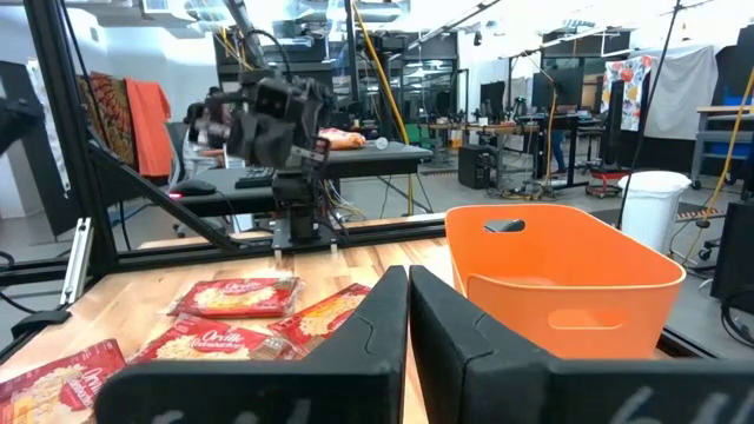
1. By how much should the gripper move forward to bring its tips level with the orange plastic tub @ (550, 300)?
around 166 millimetres
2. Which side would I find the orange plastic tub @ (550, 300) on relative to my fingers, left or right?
right
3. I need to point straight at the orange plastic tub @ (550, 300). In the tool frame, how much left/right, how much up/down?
right 131 millimetres; down 117 millimetres
